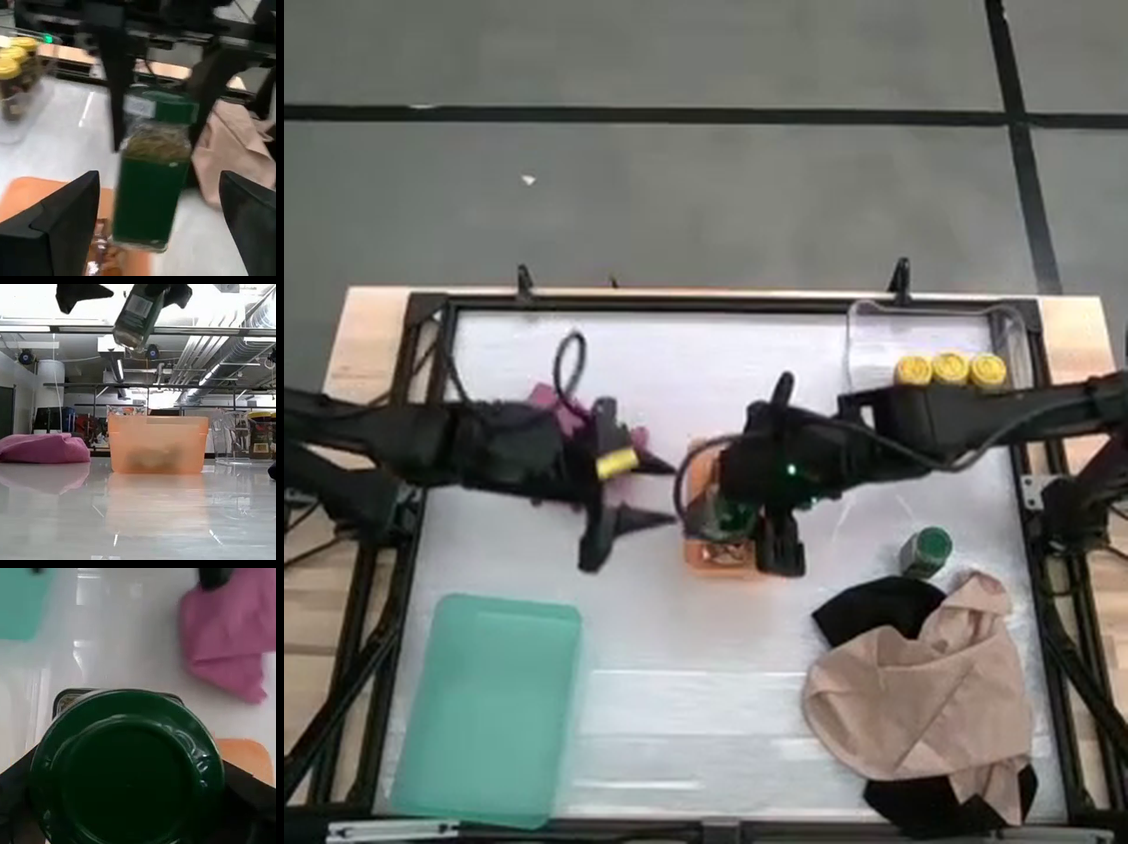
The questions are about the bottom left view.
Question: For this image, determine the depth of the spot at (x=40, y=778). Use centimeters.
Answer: About 6.8 cm from the camera.

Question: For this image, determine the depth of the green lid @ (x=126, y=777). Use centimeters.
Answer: About 7.1 cm from the camera.

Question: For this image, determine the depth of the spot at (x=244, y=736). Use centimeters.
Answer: About 37.6 cm from the camera.

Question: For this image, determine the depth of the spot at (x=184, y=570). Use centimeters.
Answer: About 45.0 cm from the camera.

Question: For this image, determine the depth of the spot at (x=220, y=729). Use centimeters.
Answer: About 37.5 cm from the camera.

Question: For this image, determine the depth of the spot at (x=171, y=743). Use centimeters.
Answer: About 7.1 cm from the camera.

